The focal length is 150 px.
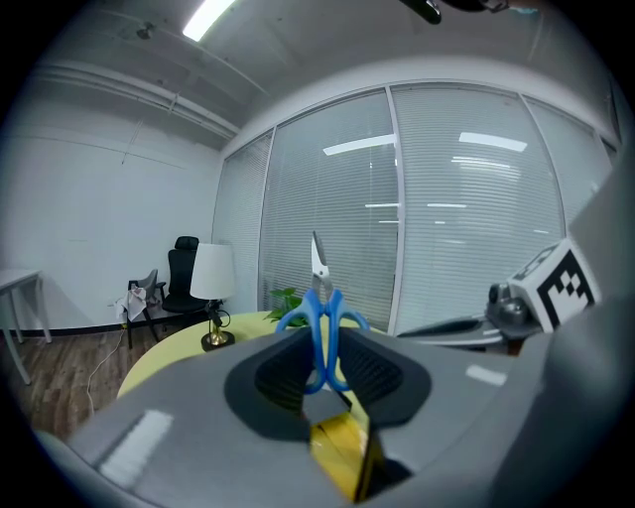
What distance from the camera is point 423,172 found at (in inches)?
25.81

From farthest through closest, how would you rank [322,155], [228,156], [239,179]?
[228,156], [239,179], [322,155]

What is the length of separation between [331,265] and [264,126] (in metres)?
1.699

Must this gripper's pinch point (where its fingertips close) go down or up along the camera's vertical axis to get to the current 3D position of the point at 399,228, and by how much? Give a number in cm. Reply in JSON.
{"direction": "up", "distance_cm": 18.1}

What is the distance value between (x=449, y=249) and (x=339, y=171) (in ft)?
2.583

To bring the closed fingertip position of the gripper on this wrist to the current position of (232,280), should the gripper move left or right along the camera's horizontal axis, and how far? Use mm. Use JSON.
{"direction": "left", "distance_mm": 307}

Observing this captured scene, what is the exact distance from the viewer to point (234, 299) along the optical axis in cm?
144.9

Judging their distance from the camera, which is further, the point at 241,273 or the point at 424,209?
the point at 241,273

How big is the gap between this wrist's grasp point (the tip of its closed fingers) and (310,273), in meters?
0.893

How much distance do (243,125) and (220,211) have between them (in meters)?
1.279

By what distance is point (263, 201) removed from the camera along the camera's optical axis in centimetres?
124.7

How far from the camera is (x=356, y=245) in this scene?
844 millimetres

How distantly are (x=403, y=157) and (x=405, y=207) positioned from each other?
1.017ft

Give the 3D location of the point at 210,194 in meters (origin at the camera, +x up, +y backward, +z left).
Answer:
(0.851, -1.817, 1.579)

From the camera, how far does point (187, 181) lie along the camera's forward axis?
152.9cm

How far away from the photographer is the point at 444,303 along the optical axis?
0.606 meters

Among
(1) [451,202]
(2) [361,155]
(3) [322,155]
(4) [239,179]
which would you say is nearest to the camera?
(1) [451,202]

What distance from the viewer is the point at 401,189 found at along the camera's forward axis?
0.707 meters

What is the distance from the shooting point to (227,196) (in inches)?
63.58

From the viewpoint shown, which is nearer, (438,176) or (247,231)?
(438,176)

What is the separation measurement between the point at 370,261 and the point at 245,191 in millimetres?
1396

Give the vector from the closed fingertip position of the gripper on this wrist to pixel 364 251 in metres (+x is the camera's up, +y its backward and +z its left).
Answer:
(0.064, -0.711, -0.245)

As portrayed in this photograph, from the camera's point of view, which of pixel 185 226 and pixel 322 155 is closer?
pixel 322 155

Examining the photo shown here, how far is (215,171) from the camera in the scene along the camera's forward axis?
72.34 inches

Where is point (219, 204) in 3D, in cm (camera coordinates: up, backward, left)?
(64.4, -172.3, 132.3)

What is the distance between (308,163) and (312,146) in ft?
0.503

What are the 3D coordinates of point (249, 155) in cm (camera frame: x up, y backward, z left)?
(112.6, -144.5, 80.1)
